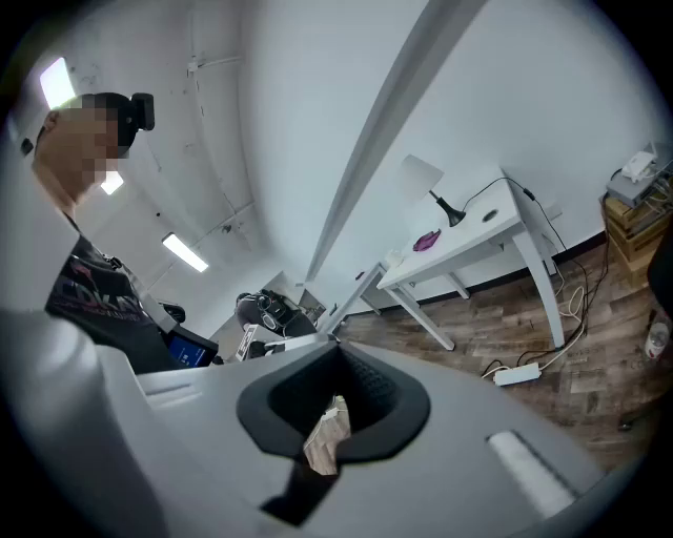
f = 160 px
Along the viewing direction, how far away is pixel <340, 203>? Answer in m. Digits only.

1.53

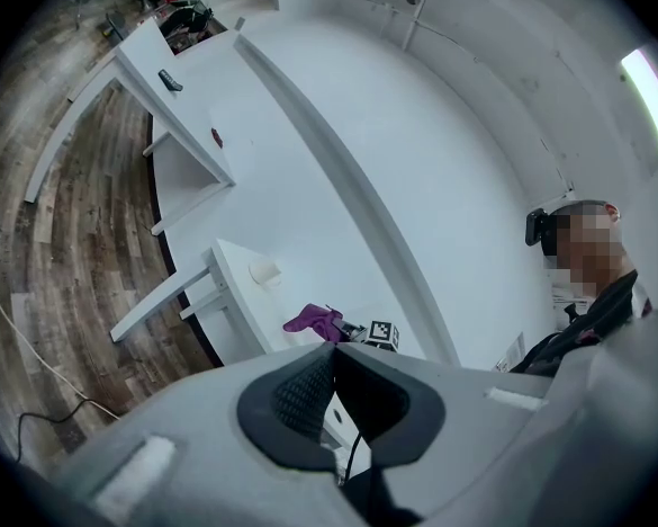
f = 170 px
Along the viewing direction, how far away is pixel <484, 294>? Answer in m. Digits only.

0.93

